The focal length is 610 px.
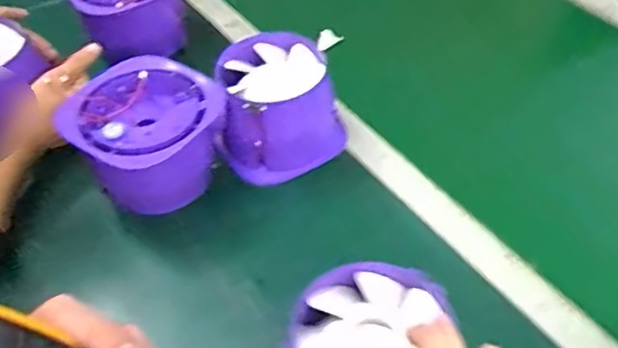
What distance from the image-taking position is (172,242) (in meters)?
0.64

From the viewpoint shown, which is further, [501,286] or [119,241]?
[119,241]

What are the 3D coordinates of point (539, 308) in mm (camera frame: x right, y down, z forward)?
(202, 118, 533)

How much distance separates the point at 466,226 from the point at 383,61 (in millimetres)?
645

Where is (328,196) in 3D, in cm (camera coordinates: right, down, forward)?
(2.1, 2.5, 65.9)

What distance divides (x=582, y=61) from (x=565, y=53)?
0.03m

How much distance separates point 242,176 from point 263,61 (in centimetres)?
13.1

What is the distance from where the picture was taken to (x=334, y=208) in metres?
0.65

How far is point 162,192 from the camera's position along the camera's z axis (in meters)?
0.63

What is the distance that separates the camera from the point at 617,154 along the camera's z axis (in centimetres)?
100.3

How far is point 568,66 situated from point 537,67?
4.9cm

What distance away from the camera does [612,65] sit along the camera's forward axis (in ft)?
3.24

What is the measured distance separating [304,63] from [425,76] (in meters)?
0.55

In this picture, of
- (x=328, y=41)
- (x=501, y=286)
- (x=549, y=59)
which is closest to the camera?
(x=501, y=286)

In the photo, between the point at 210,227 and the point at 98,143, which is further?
the point at 210,227

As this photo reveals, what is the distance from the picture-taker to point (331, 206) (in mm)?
654

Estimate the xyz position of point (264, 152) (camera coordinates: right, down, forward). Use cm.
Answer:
(-4.6, -2.2, 63.4)

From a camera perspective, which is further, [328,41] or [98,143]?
[328,41]

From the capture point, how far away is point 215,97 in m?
0.61

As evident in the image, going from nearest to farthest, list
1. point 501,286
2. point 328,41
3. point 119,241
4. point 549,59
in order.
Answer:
point 501,286 → point 119,241 → point 328,41 → point 549,59

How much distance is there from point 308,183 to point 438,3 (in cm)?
57.1

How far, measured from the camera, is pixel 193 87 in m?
0.62

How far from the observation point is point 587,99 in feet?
3.35
